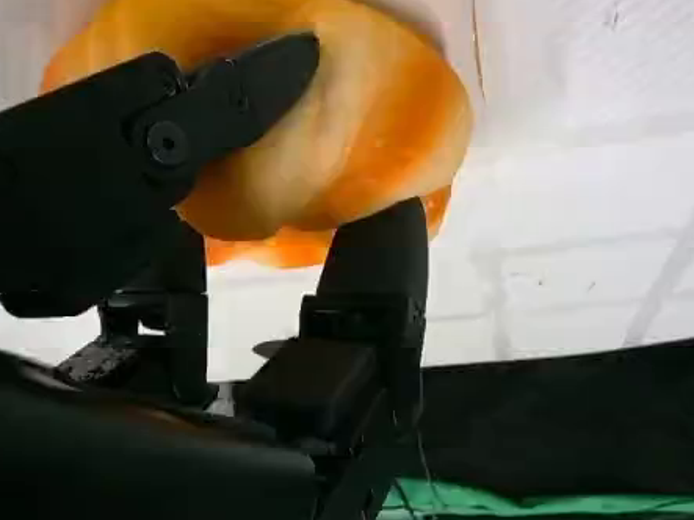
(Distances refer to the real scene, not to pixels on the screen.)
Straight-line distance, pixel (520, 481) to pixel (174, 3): 74.3 centimeters.
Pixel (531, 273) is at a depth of 31.5 centimeters.
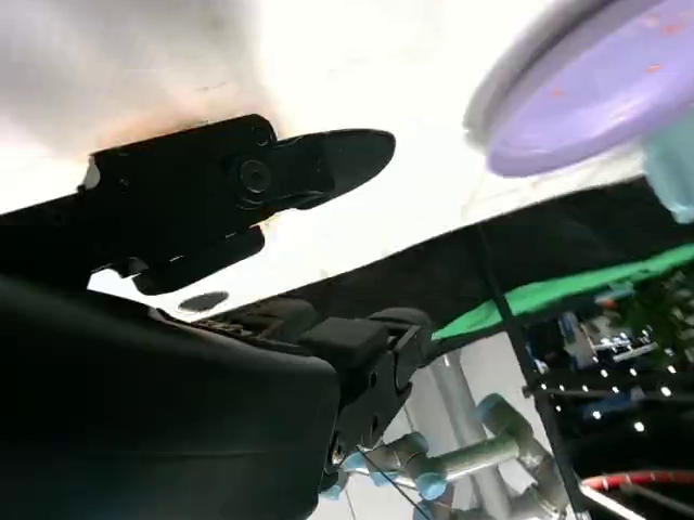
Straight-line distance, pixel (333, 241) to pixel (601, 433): 551.2 centimeters.
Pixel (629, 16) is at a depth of 20.1 centimeters.
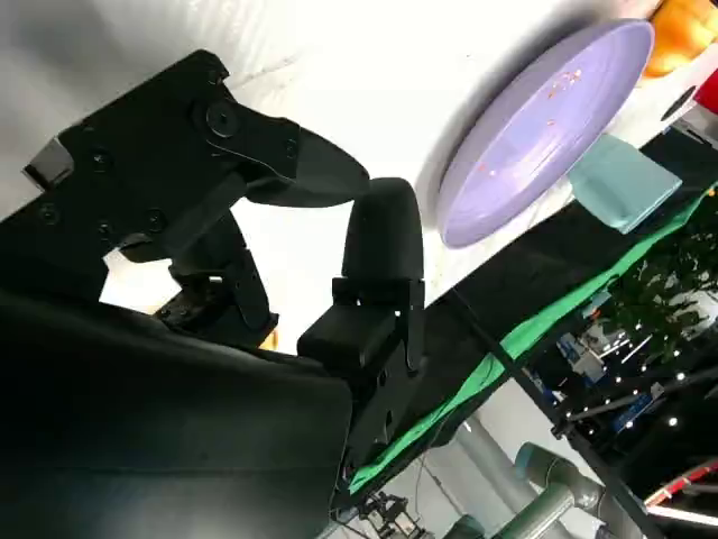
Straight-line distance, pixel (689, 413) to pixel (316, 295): 561.9 centimeters.
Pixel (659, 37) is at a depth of 32.7 centimeters.
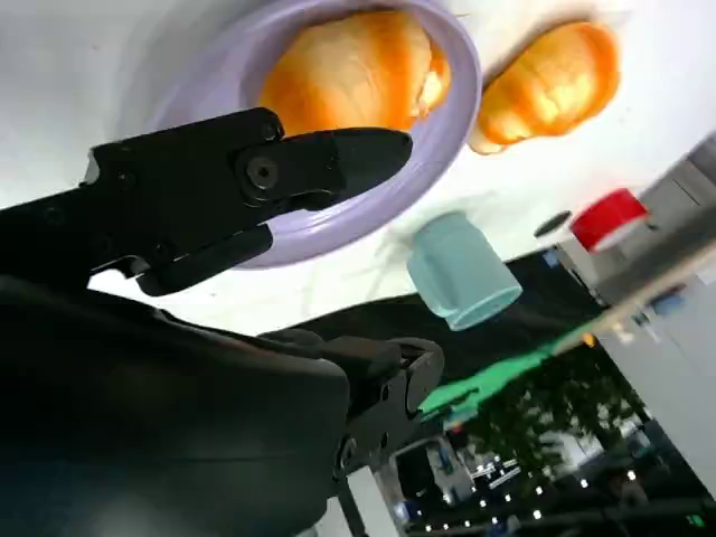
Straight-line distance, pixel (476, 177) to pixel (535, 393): 393.0 centimeters.
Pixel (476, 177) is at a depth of 39.6 centimeters.
